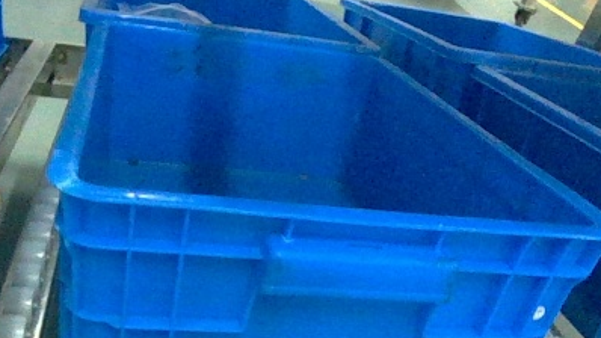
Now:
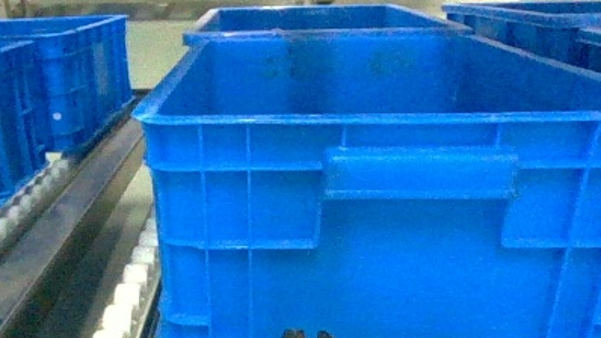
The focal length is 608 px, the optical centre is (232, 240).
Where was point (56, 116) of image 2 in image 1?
out of view
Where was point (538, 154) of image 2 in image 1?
[470, 258]
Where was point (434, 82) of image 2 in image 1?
[338, 98]
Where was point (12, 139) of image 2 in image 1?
out of view
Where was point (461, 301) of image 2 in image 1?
out of view
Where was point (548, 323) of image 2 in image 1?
out of view
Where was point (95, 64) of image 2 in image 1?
out of view
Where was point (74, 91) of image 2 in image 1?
out of view
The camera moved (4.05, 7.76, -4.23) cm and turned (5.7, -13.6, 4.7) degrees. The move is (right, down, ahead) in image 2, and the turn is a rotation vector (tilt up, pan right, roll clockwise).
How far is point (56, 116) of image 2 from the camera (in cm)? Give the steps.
Same point in image 1: out of view, so can't triangulate
Estimated depth ≈ 85.6 cm
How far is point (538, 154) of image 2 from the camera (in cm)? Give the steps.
Same point in image 1: (470, 258)
Lens distortion: small
Without the rotation = (470, 258) rotated by (-5.7, 13.6, -4.7) degrees = (663, 297)
Shift in y = 297 - 154 = 143 px
Pixels from centre = 297 - 240 = 57 px
Depth = (focal length × move down - pixels from centre × move ahead) / shift = (608 × 7.76 - 57 × (-4.23)) / 143 = (4718.08 - (-241.11)) / 143 = 4959.19 / 143 = 34.7 cm
